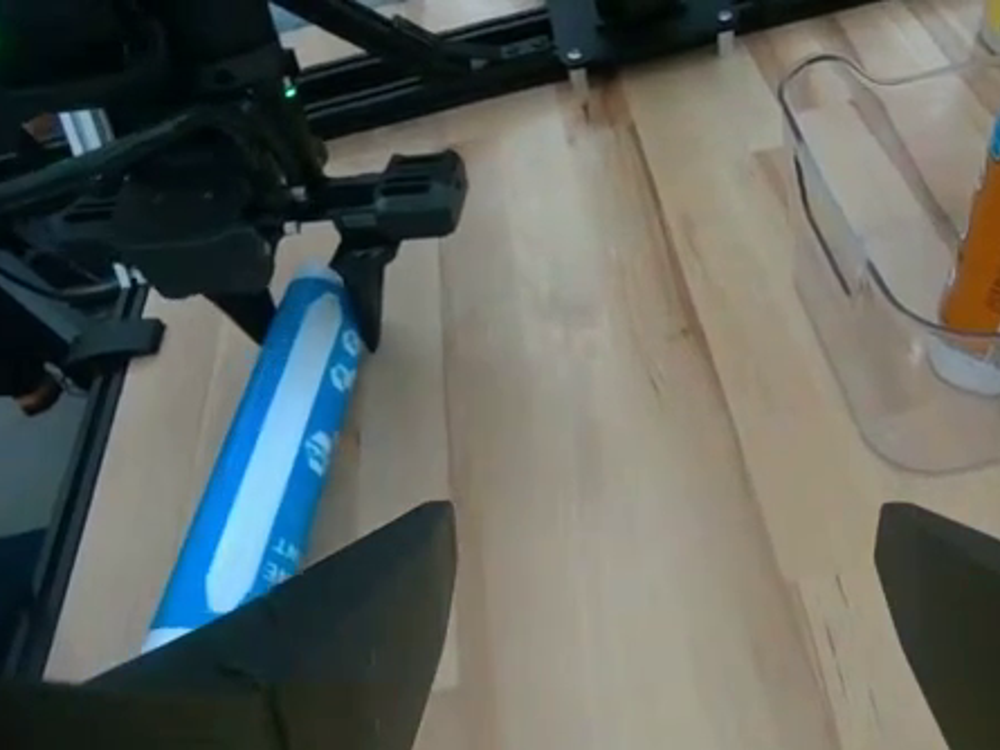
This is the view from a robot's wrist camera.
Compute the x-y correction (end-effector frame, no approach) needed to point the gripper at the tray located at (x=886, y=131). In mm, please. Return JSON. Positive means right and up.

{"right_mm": 162, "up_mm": 59}

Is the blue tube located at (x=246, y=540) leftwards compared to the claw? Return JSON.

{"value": true}

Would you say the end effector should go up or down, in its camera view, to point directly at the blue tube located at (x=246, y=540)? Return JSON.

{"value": "down"}

